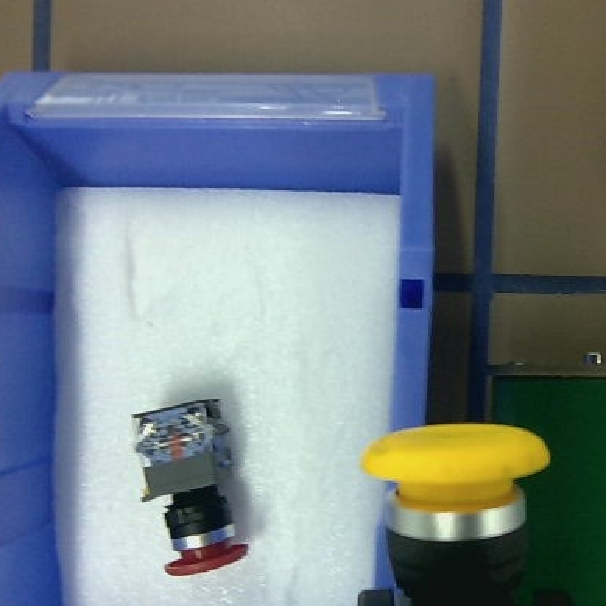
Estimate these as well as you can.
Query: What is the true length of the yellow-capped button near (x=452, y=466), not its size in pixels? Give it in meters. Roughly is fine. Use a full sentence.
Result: The span of the yellow-capped button near (x=452, y=466) along its longest direction is 0.04 m.
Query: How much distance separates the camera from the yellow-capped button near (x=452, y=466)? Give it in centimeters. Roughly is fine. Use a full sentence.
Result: The distance from the camera to the yellow-capped button near (x=452, y=466) is 14 cm.
